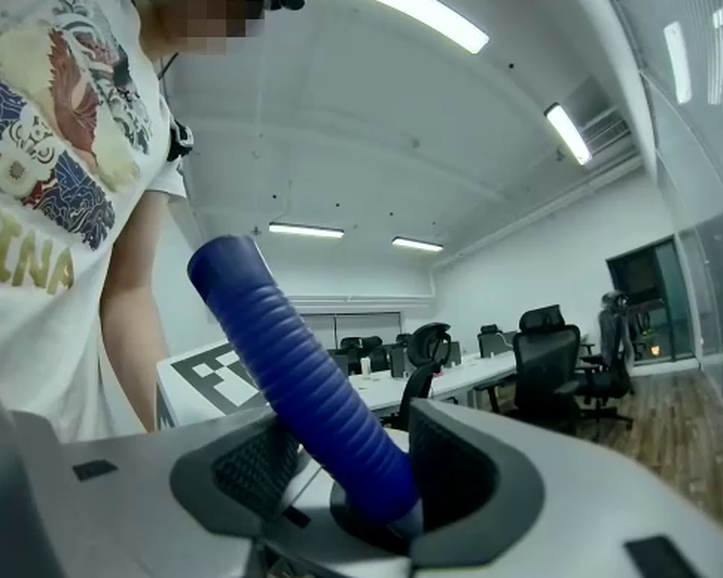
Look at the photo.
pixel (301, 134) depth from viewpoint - 2.4m
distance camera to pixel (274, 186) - 3.3m
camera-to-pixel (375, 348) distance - 2.9m
